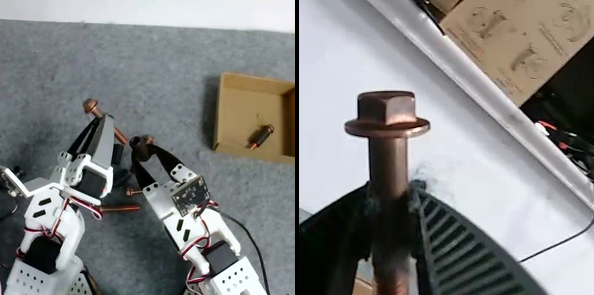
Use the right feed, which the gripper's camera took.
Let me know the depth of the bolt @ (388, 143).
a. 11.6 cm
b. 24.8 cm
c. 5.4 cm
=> a. 11.6 cm
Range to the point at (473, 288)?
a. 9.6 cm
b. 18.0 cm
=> a. 9.6 cm
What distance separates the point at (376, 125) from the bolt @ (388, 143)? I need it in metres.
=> 0.006 m
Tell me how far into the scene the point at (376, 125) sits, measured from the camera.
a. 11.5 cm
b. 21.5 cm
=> a. 11.5 cm
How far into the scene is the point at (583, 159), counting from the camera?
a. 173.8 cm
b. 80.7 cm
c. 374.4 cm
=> b. 80.7 cm
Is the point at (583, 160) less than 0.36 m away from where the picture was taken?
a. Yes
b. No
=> b. No
